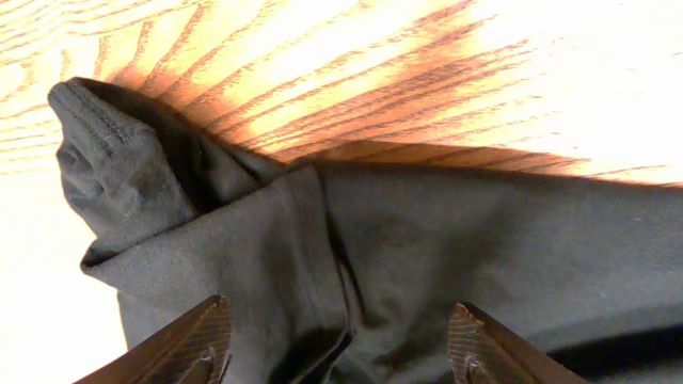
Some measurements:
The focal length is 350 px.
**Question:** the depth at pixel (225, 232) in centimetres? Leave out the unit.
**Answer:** 13

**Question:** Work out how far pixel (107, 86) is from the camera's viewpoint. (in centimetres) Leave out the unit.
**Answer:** 15

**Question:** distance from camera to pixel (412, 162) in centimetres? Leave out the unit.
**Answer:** 15

